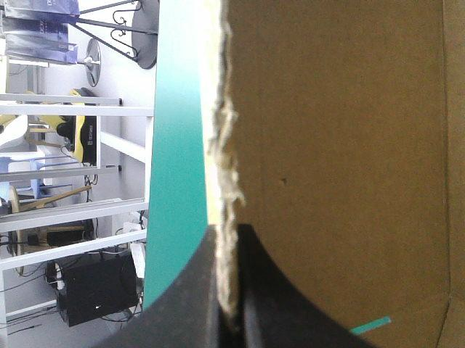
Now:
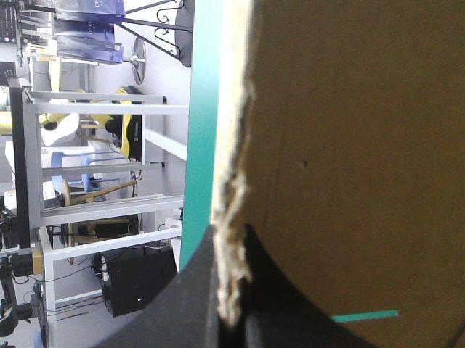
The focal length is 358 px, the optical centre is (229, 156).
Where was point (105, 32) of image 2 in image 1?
[58, 32]
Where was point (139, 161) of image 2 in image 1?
[93, 165]
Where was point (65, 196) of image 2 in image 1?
[12, 204]
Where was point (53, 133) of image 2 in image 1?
[0, 137]
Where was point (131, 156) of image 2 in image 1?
[85, 161]
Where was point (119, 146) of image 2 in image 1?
[72, 150]
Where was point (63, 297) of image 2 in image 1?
[14, 310]
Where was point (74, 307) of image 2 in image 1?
[26, 319]
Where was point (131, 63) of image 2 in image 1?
[85, 65]
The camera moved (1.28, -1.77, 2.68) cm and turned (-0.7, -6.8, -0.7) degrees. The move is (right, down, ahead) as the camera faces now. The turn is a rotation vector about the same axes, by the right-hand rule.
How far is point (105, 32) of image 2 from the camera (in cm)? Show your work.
In image 1: (58, 32)
Lens distortion: small
With the camera's turn undone = (58, 32) rotated by (0.7, 6.8, 0.7) degrees = (108, 31)
Parallax in x = 108 - 105 = 3 px, too small to triangulate
Depth by eye ≈ 224.3 cm
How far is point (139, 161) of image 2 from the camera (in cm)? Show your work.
In image 1: (93, 165)
Lens distortion: small
With the camera's turn undone = (93, 165) rotated by (0.7, 6.8, 0.7) degrees = (140, 159)
Parallax in y = 159 - 161 = -2 px, too small to triangulate
Depth by eye ≈ 333.9 cm
